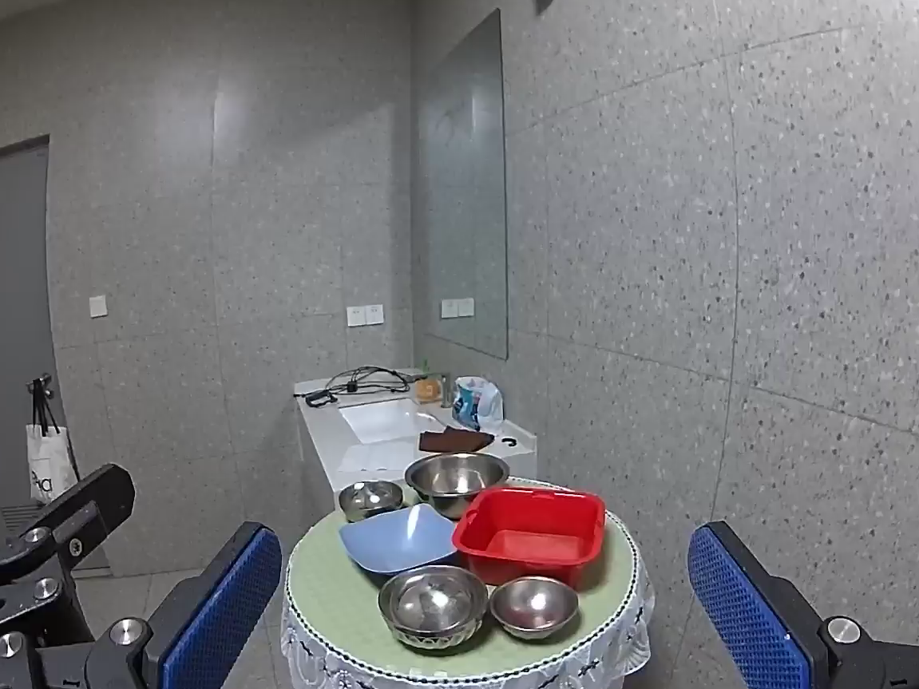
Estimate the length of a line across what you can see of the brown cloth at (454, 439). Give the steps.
Real size: about 22.6 cm
Edge pixels: (419, 439), (493, 439)
Size in the image = 493 - 419 = 74 px
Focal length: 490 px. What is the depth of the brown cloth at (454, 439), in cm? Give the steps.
Depth = focal length * real size / size in the image = 490 * 22.6 / 74 = 149.6 cm
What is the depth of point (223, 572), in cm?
8.8
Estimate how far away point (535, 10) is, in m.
1.069
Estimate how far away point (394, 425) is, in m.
1.671
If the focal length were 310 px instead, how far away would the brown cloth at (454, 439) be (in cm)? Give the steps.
Depth = focal length * real size / size in the image = 310 * 22.6 / 74 = 94.7 cm
